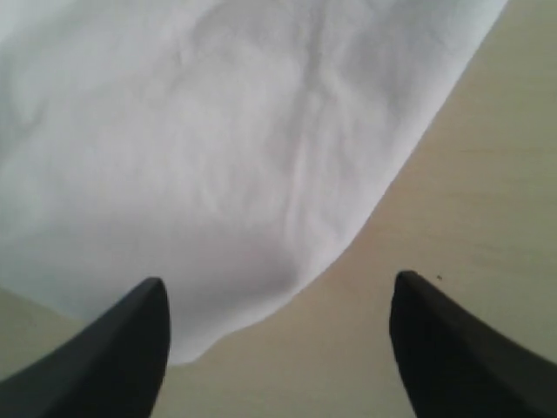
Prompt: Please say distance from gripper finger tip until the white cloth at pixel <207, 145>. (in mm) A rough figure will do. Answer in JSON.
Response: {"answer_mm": 78}

